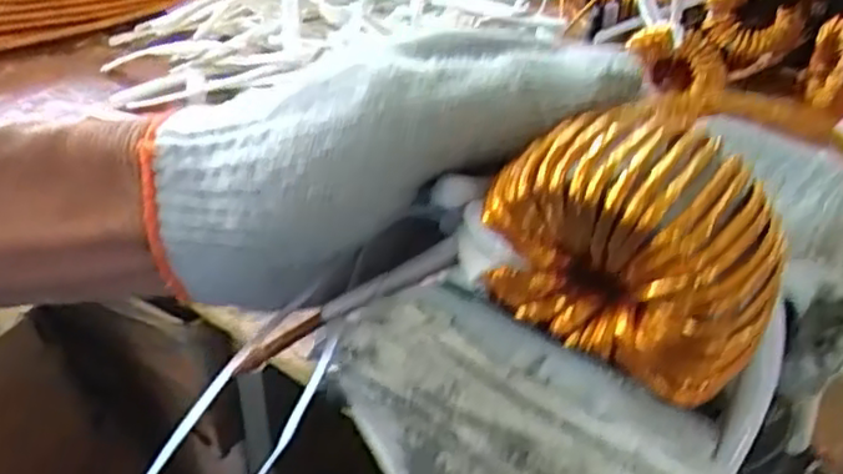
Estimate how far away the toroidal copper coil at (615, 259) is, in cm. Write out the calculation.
Edges: (497, 174), (768, 322)
True size ≈ 7.6 cm
Size in pixels = √((768 − 497)² + (322 − 174)²) = 309 px
Focal length ≈ 830 px
Depth = focal length × true size ÷ size in pixels = 830 × 7.6 ÷ 309 = 20.4 cm
